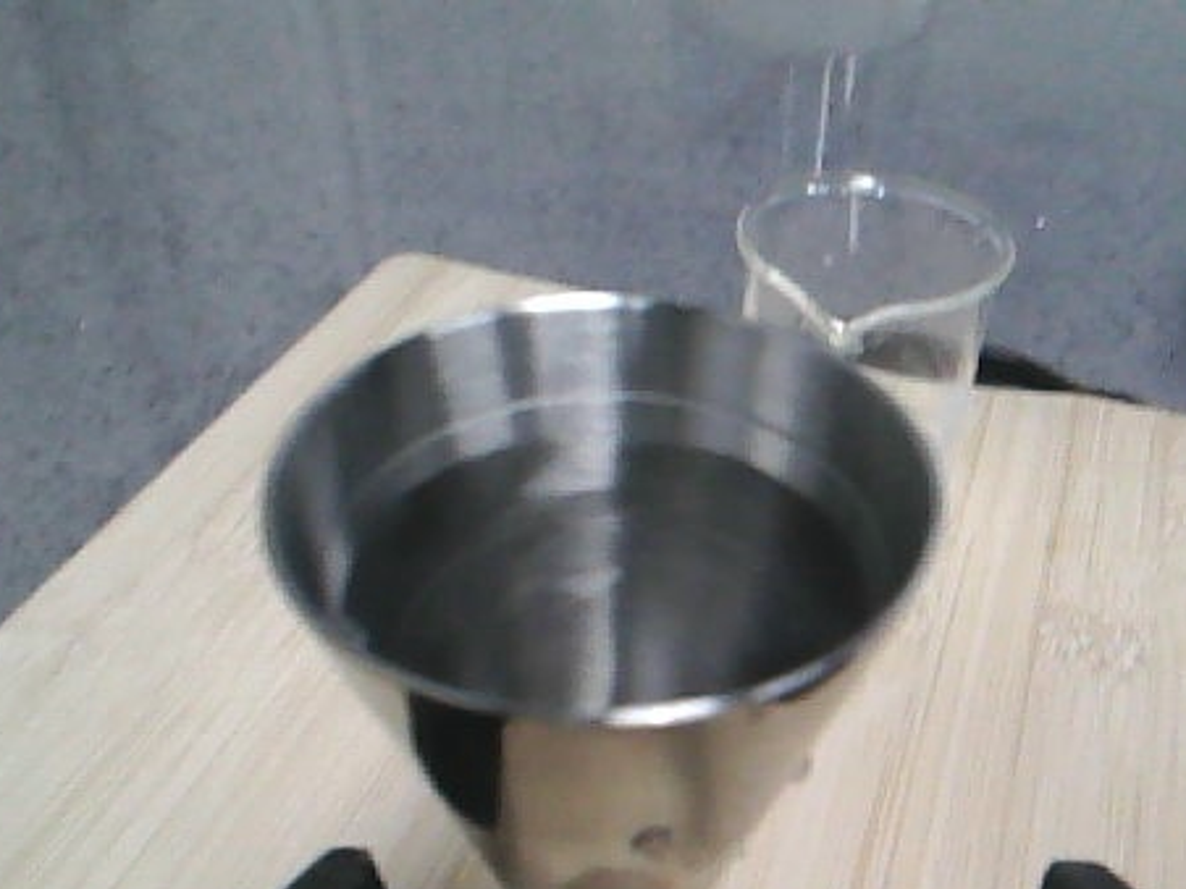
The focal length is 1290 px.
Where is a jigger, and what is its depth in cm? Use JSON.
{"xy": [602, 536], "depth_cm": 12.1}
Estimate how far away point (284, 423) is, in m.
0.280
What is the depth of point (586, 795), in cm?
9.3
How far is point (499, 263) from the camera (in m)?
0.371
